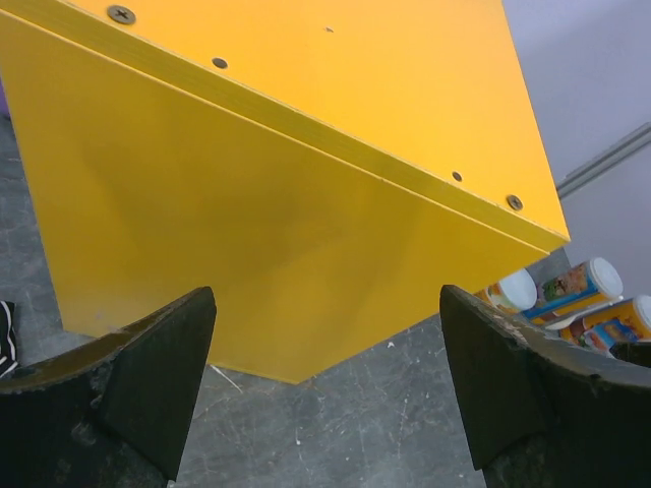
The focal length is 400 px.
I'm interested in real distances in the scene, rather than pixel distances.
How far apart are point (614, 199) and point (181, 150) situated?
3.055 feet

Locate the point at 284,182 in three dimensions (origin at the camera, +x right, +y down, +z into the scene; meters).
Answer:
(-0.020, -0.026, 0.170)

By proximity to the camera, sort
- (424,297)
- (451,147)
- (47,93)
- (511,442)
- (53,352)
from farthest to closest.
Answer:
(53,352), (424,297), (451,147), (47,93), (511,442)

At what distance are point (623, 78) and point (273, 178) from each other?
73.3 cm

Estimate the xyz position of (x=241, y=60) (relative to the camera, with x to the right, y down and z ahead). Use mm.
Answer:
(-32, -65, 140)

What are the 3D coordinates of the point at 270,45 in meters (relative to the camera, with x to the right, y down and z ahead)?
(-0.024, -0.076, 0.151)

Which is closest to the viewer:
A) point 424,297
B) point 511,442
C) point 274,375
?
point 511,442

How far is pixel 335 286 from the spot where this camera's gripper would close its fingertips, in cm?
9.1

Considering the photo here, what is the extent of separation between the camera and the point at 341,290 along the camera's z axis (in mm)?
245

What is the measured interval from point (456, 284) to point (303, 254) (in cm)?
8.8

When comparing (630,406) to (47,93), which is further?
(47,93)

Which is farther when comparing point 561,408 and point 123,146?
point 123,146

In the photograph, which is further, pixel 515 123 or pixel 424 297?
pixel 424 297

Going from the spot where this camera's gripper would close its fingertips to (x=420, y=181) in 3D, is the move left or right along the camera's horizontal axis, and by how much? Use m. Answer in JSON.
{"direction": "right", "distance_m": 0.039}

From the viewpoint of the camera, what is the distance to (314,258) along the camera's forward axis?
0.711 ft

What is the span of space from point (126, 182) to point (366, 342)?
21.0 cm

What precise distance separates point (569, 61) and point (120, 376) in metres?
0.724

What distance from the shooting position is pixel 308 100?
14.6cm

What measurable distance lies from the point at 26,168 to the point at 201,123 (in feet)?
0.311

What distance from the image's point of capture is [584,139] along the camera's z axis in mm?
781

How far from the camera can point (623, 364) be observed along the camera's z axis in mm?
79

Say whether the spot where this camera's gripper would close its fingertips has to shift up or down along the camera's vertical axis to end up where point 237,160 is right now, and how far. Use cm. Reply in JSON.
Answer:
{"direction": "up", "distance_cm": 5.3}

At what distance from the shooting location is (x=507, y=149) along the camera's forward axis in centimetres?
19.6

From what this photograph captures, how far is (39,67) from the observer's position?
13.3 centimetres

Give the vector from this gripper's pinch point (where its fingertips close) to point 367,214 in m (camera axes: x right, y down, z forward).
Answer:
(0.019, -0.033, 0.032)

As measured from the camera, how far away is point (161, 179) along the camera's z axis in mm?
176

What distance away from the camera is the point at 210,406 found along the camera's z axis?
0.398m
